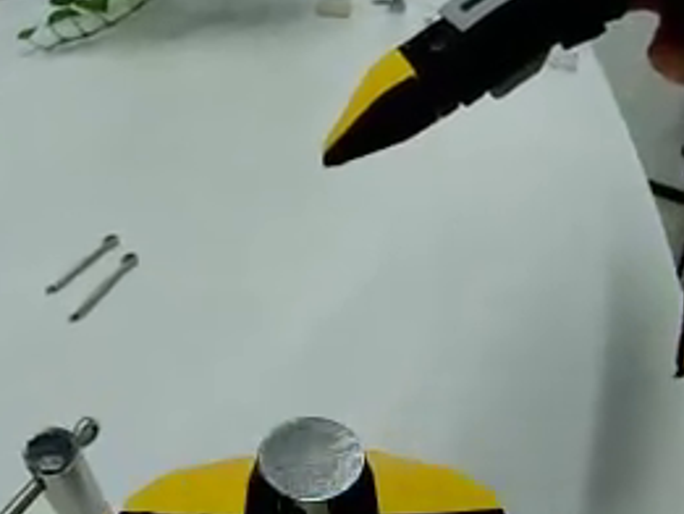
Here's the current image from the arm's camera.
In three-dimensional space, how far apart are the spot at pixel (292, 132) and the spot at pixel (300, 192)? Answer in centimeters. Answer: 9.5 centimetres
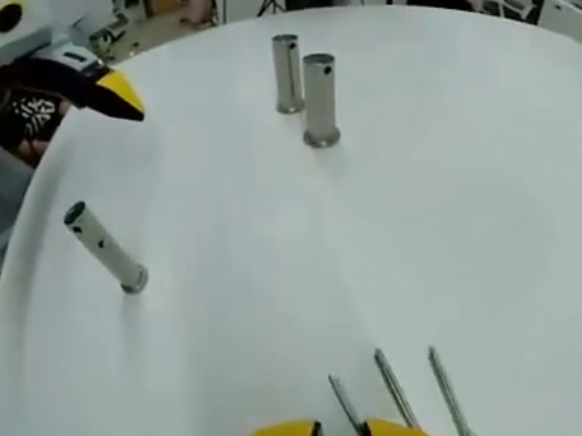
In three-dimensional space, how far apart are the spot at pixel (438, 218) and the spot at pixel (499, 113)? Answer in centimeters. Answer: 16.3 centimetres
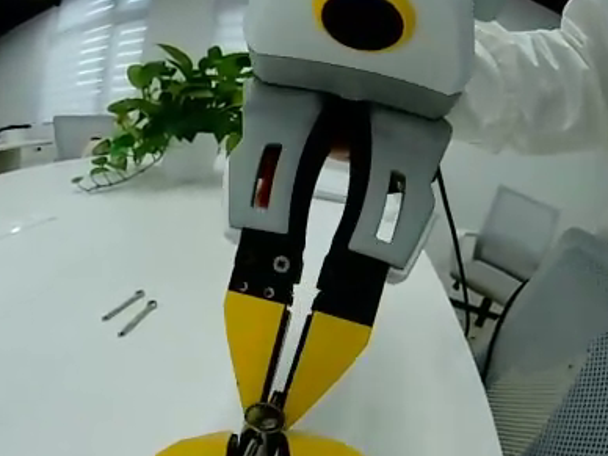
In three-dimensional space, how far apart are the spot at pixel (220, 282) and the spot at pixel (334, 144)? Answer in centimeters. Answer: 21.4 centimetres
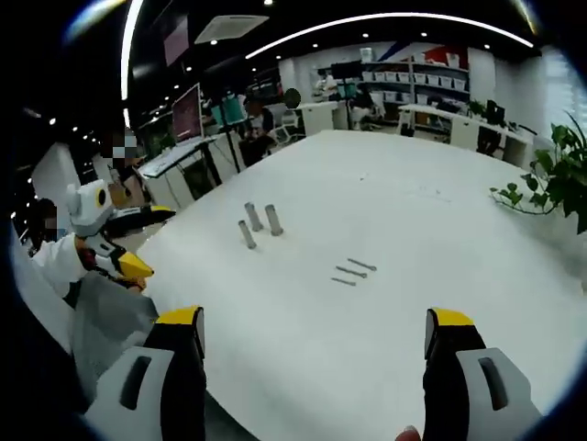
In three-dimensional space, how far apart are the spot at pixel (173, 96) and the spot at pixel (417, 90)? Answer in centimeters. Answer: 609.2 centimetres
